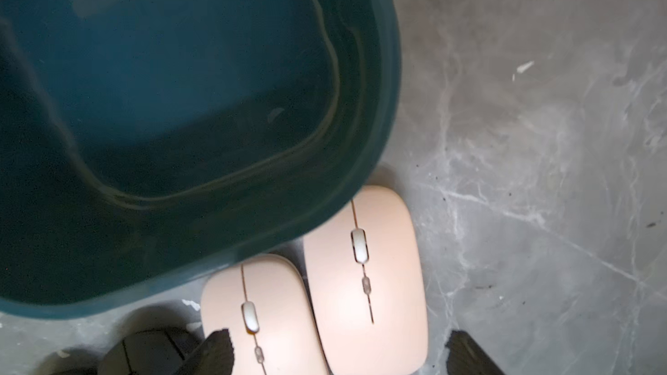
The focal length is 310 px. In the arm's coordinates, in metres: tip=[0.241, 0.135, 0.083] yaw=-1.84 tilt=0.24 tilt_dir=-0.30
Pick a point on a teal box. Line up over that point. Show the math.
Teal box: at (171, 112)
Spot straight below the gripper: (329, 256)
Error right in the picture ≈ -0.077 m
Error up in the picture ≈ 0.064 m
Picture right, in the arm's axes = (cos(yaw), sin(yaw)) = (cos(-1.84), sin(-1.84)) = (-0.266, -0.964)
Picture up, in the arm's axes = (-sin(yaw), cos(yaw)) = (0.964, -0.266)
Move = error right × picture right + error up × picture up = -0.077 × (-0.266, -0.964) + 0.064 × (0.964, -0.266) = (0.082, 0.057) m
Goal = tip + move = (0.241, 0.135) + (0.082, 0.057) = (0.323, 0.192) m
Length of the move = √(0.082² + 0.057²) = 0.100 m
Lined up before the move (within 0.02 m)? 0.100 ≥ 0.02, so no
